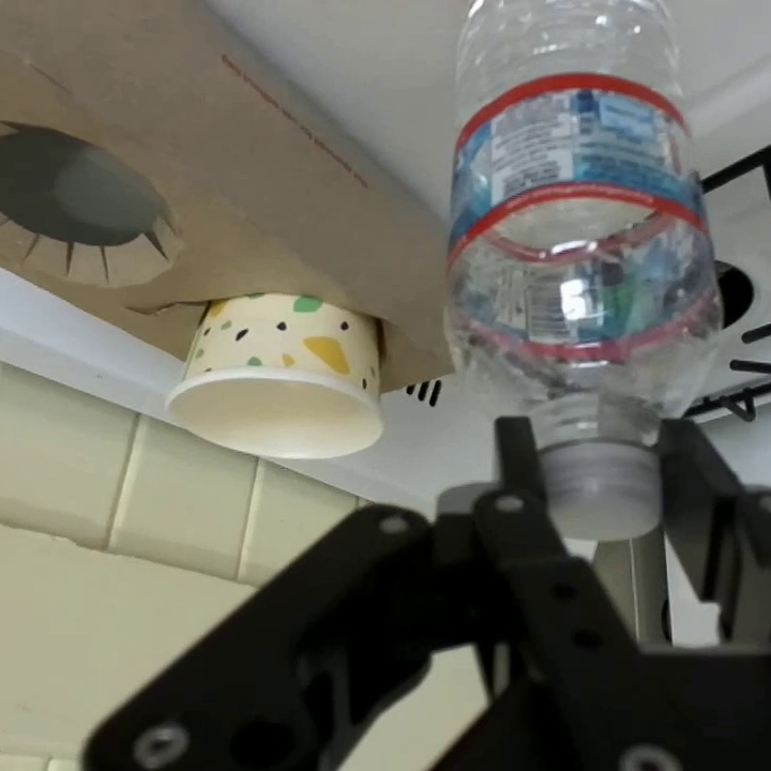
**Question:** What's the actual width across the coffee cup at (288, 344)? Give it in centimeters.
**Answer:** I'd say 7.8 centimeters.

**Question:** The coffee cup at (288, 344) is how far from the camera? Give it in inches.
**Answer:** 11.9 inches from the camera.

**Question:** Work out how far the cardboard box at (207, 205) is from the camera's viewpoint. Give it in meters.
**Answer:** It's 0.267 meters away.

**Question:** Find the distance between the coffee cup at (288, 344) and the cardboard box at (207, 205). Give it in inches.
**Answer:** Roughly 2.4 inches.

